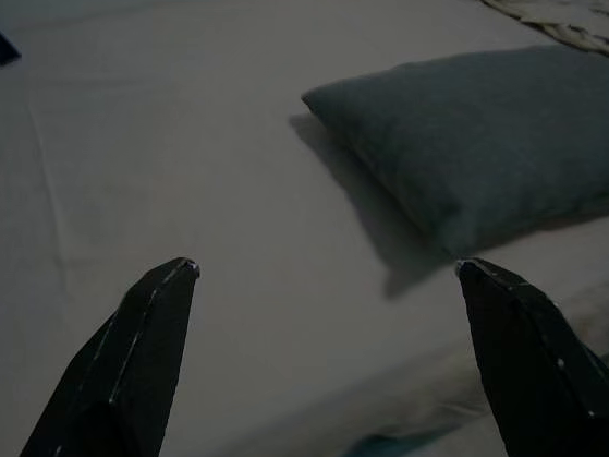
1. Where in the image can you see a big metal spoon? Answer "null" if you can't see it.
null
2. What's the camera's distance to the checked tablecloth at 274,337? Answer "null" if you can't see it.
null
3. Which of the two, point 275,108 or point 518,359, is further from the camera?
Point 275,108.
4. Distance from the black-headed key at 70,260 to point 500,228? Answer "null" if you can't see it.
null
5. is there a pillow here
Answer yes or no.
Yes.
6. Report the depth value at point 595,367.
7.1cm.
